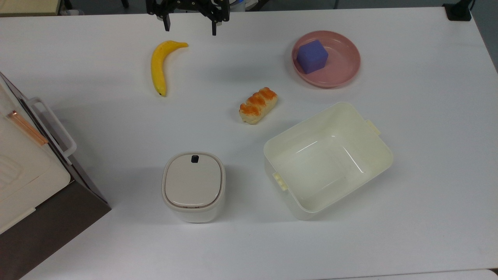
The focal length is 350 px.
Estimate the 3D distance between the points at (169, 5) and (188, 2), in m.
0.033
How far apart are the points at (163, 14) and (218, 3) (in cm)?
11.0
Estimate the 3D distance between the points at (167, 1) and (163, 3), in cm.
1.8
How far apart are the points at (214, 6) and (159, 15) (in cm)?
10.3
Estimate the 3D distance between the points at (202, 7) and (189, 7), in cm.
2.7
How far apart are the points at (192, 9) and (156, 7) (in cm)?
7.0
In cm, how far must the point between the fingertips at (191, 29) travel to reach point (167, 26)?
4.6
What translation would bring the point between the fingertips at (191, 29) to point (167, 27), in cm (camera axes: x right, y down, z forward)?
-4.4, 0.2, -1.6
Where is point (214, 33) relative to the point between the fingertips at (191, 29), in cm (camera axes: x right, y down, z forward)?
4.7, 1.0, -0.8
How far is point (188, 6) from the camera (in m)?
0.623
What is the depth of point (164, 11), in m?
0.636
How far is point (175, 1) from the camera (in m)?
0.603
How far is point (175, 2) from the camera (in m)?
0.605
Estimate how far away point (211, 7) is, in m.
0.639
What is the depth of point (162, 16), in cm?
64.9
